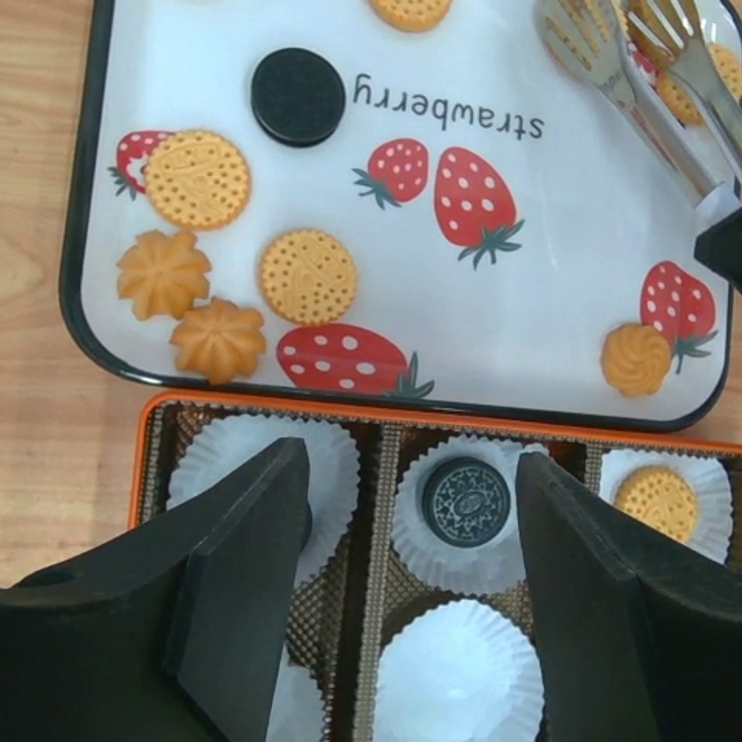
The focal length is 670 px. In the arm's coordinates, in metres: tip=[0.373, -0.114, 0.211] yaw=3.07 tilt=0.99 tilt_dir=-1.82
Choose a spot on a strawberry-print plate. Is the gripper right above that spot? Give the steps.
Strawberry-print plate: at (490, 189)
Spot straight below the gripper: (310, 446)
Gap right in the image ≈ 0.092 m
Gap up in the image ≈ 0.142 m
Image right, in the arm's axes = (cos(yaw), sin(yaw)) = (cos(3.07), sin(3.07)) = (-0.997, 0.072)
Image up, in the arm's axes = (-sin(yaw), cos(yaw)) = (-0.072, -0.997)
Move = gap right · image right + gap up · image up = 0.092 · (-0.997, 0.072) + 0.142 · (-0.072, -0.997) = (-0.102, -0.135) m
Goal = tip + move = (0.373, -0.114) + (-0.102, -0.135) = (0.271, -0.249) m
Length of the move = √((-0.102)² + (-0.135)²) = 0.169 m
Lined up (within 0.02 m)? 0.169 ≥ 0.02, so no
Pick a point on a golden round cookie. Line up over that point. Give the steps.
Golden round cookie: at (194, 173)
Spot straight below the gripper: (310, 446)
Gap right in the image ≈ -0.061 m
Gap up in the image ≈ 0.128 m
Image right, in the arm's axes = (cos(yaw), sin(yaw)) = (cos(3.07), sin(3.07)) = (-0.997, 0.072)
Image up, in the arm's axes = (-sin(yaw), cos(yaw)) = (-0.072, -0.997)
Move = gap right · image right + gap up · image up = -0.061 · (-0.997, 0.072) + 0.128 · (-0.072, -0.997) = (0.052, -0.132) m
Goal = tip + move = (0.373, -0.114) + (0.052, -0.132) = (0.425, -0.246) m
Length of the move = √(0.052² + (-0.132)²) = 0.142 m
Lined up already (within 0.02 m)? 0.142 ≥ 0.02, so no
